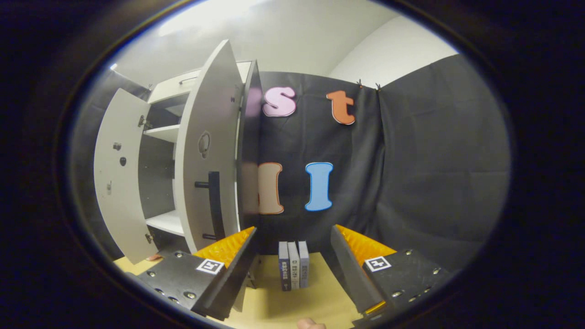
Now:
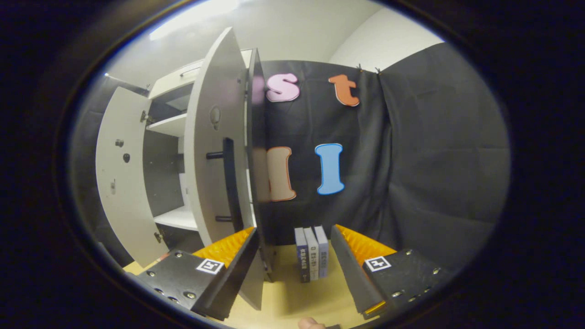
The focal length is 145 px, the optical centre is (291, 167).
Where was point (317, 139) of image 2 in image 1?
[309, 156]
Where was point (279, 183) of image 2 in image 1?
[268, 197]
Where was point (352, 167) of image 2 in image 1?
[341, 186]
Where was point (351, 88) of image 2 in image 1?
[348, 106]
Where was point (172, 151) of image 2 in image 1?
[167, 156]
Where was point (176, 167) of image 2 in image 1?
[169, 172]
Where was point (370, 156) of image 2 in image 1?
[361, 175]
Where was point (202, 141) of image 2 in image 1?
[190, 169]
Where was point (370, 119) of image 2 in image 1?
[364, 138]
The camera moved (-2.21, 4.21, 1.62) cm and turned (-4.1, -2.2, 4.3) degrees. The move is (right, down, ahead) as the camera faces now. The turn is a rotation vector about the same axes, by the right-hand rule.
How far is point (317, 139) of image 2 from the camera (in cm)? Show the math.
In image 1: (309, 156)
Lens distortion: small
With the camera's turn undone = (309, 156) rotated by (4.1, 2.2, -4.3) degrees = (314, 144)
Disparity in y = 144 - 139 = 5 px, too small to triangulate
Depth by eye ≈ 78.5 cm
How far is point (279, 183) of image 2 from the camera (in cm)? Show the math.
In image 1: (268, 197)
Lens distortion: small
With the camera's turn undone = (268, 197) rotated by (4.1, 2.2, -4.3) degrees = (276, 188)
Disparity in y = 188 - 183 = 5 px, too small to triangulate
Depth by eye ≈ 76.1 cm
